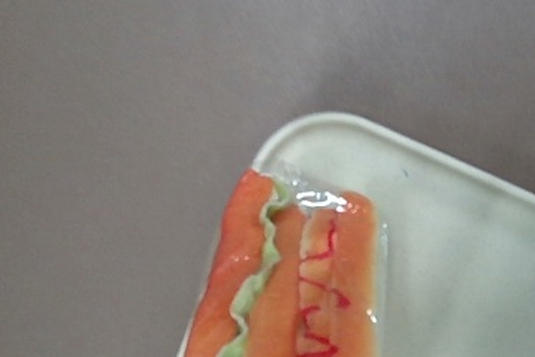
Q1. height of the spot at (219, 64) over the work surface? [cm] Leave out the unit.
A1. 0

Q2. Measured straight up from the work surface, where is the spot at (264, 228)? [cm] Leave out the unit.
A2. 7

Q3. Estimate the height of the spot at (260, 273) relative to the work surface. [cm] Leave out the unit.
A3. 8

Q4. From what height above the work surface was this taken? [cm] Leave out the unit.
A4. 24

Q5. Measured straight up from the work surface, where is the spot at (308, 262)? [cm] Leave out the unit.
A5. 7

